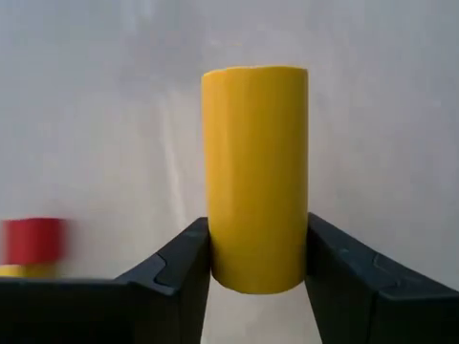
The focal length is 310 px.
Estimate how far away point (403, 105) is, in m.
0.190
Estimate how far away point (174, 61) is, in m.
0.236
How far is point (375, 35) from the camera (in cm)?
20.1
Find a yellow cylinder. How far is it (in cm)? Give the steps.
Pixel: (254, 96)
Endpoints: (254, 67), (254, 292)
Size in the image = 292 − 67 = 225 px
Real size ≈ 6.2 cm
Depth = focal length × real size ÷ size in the image = 310 × 6.2 ÷ 225 = 8.5 cm
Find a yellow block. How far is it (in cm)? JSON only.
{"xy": [32, 270], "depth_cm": 20.7}
